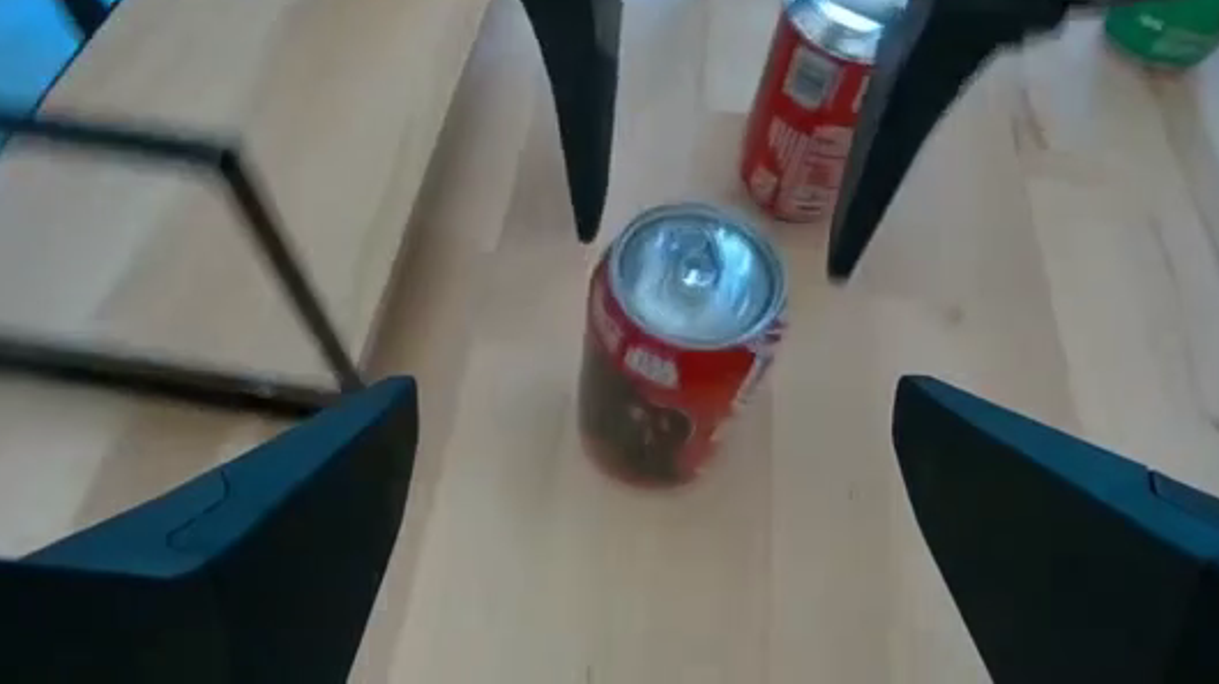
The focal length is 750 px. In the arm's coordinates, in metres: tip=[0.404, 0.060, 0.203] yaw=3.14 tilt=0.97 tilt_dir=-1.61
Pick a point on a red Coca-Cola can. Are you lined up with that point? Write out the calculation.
Red Coca-Cola can: at (844, 1)
Spot straight below the gripper: (584, 651)
Gap right in the image ≈ 0.104 m
Gap up in the image ≈ 0.223 m
Image right, in the arm's axes = (cos(yaw), sin(yaw)) = (cos(3.14), sin(3.14)) = (-1.000, 0.002)
Image up, in the arm's axes = (-sin(yaw), cos(yaw)) = (-0.002, -1.000)
Move = gap right * image right + gap up * image up = 0.104 * (-1.000, 0.002) + 0.223 * (-0.002, -1.000) = (-0.104, -0.223) m
Target = tip + move = (0.404, 0.060) + (-0.104, -0.223) = (0.300, -0.163) m
Distance to move = sqrt((-0.104)^2 + (-0.223)^2) = 0.246 m
Lined up (within 0.02 m)? 0.246 >= 0.02, so no
